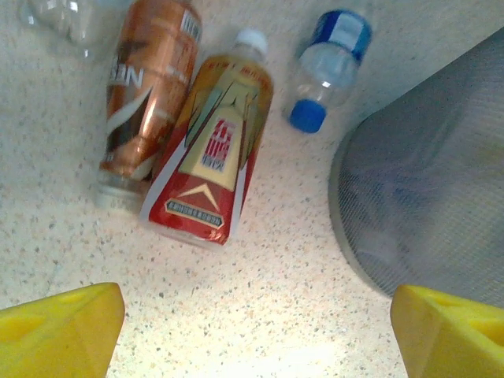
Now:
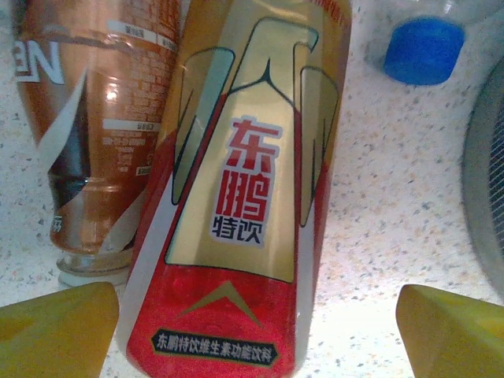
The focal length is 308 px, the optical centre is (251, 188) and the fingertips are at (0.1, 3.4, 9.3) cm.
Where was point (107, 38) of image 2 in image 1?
[165, 74]
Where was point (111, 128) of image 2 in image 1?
[156, 113]
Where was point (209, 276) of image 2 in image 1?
[196, 180]
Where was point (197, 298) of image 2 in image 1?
[190, 189]
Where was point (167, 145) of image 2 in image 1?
[183, 125]
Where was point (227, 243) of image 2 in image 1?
[207, 168]
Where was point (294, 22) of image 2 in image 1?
[247, 86]
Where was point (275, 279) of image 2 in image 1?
[226, 189]
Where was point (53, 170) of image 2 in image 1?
[116, 129]
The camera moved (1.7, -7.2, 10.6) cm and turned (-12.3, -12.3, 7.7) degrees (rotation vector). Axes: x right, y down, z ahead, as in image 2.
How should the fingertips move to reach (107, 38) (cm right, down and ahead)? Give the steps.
In image 1: (165, 74)
Lens distortion: small
Without the rotation = (165, 74) rotated by (12.3, 12.3, -7.7) degrees = (208, 8)
Shift in x = 208 - 107 = 101 px
Pixels from centre = 208 - 251 = -43 px
Depth = (focal length * move right - pixels from centre * move ahead) / shift = (308 * 1.7 - (-43) * 10.6) / 101 = (523.6 - (-455.8)) / 101 = 979.4 / 101 = 9.7 cm
Right of the camera = (x - centre x) * depth / focal length = (107 - 251) * 9.7 / 308 = -4.5 cm
Down from the camera = (y - centre y) * depth / focal length = (38 - 188) * 9.7 / 308 = -4.7 cm
From the fingertips = (right, down, depth) - fingertips = (-4.5, -4.7, 9.7) - (0.1, 3.4, 9.3) = (-4.6, -8.1, 0.4) cm
Between the fingers? no
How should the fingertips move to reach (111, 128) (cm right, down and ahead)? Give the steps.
In image 1: (156, 113)
Lens distortion: small
Without the rotation = (156, 113) rotated by (12.3, 12.3, -7.7) degrees = (207, 53)
Shift in x = 207 - 111 = 96 px
Pixels from centre = 207 - 251 = -44 px
Depth = (focal length * move right - pixels from centre * move ahead) / shift = (308 * 1.7 - (-44) * 10.6) / 96 = (523.6 - (-466.4)) / 96 = 990 / 96 = 10.3 cm
Right of the camera = (x - centre x) * depth / focal length = (111 - 251) * 10.3 / 308 = -4.7 cm
Down from the camera = (y - centre y) * depth / focal length = (128 - 188) * 10.3 / 308 = -2.0 cm
From the fingertips = (right, down, depth) - fingertips = (-4.7, -2.0, 10.3) - (0.1, 3.4, 9.3) = (-4.8, -5.4, 1.0) cm
Between the fingers? no
